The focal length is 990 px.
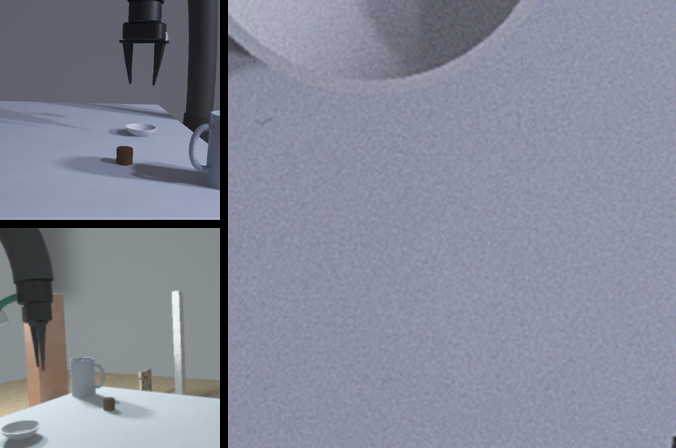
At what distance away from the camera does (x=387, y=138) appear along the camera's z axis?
22.6cm

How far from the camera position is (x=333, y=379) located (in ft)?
0.827

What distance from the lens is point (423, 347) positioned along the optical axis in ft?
0.815

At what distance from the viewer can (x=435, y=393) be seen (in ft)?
0.833

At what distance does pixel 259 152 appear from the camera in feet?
0.745
